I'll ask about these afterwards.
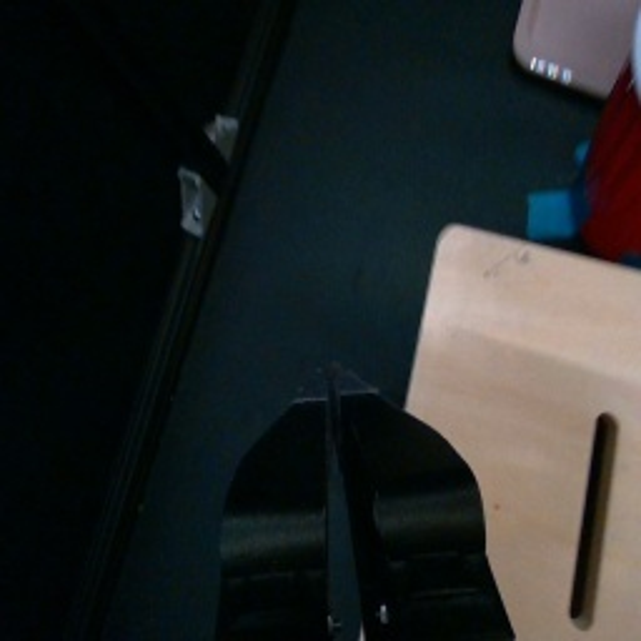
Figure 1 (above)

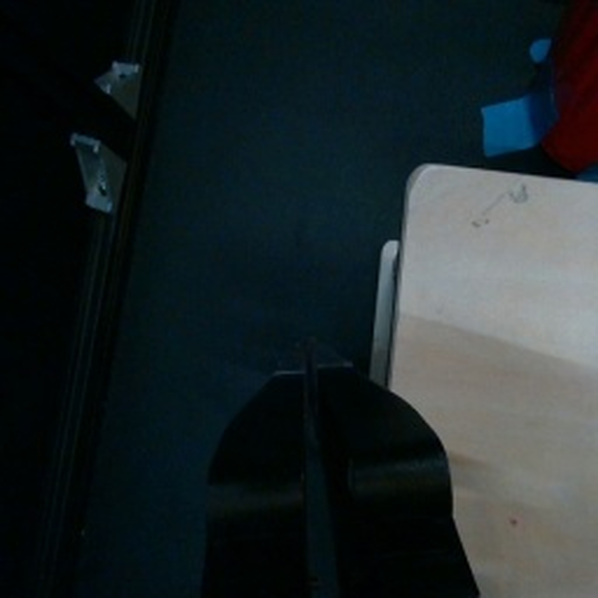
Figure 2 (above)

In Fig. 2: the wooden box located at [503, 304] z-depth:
5 inches
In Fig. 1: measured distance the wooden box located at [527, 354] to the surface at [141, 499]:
13 inches
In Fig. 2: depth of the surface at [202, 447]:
10 inches
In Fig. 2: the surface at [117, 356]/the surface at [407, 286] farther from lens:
the surface at [117, 356]
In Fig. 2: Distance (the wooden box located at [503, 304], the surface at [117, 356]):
10 inches
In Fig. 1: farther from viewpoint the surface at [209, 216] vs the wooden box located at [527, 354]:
the surface at [209, 216]
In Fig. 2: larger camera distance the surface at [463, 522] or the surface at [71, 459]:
the surface at [71, 459]
